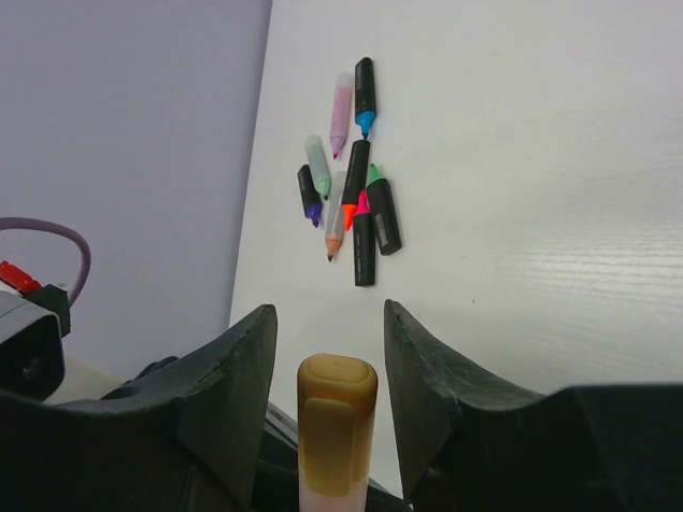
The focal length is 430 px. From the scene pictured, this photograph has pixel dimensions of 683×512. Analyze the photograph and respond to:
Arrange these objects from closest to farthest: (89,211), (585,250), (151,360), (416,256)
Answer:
(585,250)
(416,256)
(89,211)
(151,360)

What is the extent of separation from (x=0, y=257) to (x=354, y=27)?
21.96 inches

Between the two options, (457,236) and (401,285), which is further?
(401,285)

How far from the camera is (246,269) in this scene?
2.290 ft

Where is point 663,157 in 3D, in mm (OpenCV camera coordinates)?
(177, -54, 230)

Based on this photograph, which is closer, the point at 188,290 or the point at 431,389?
the point at 431,389

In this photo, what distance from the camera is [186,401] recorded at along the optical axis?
0.07 m

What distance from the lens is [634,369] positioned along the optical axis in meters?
0.23

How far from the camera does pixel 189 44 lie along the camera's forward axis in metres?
0.71

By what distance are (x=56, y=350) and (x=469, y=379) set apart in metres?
0.16

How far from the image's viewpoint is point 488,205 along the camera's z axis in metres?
0.32

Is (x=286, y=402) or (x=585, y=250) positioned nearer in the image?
(x=585, y=250)

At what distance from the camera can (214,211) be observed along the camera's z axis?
0.74 metres

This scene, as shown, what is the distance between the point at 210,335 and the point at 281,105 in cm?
40.1

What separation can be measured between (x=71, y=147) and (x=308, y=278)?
1.339ft

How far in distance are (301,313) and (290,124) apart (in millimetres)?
288

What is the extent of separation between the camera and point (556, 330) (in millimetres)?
266

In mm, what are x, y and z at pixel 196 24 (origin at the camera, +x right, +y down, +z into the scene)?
(-246, -393, 718)

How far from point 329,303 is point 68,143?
18.14 inches

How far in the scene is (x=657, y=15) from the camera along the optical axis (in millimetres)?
242

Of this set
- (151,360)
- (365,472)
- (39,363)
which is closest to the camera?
(365,472)

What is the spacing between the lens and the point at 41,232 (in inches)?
23.54

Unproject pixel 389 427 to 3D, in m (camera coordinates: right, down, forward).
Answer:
(0.043, 0.153, 0.377)
